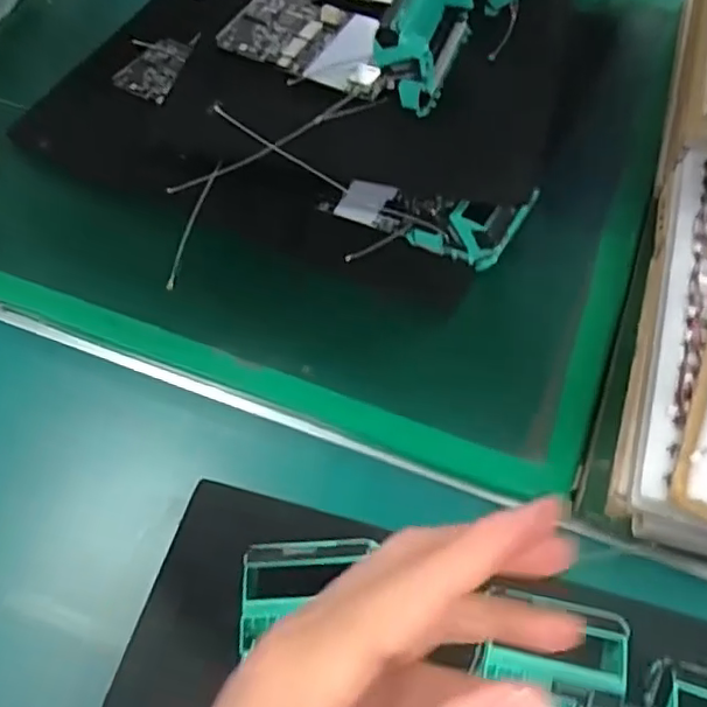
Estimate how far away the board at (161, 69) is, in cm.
51.8
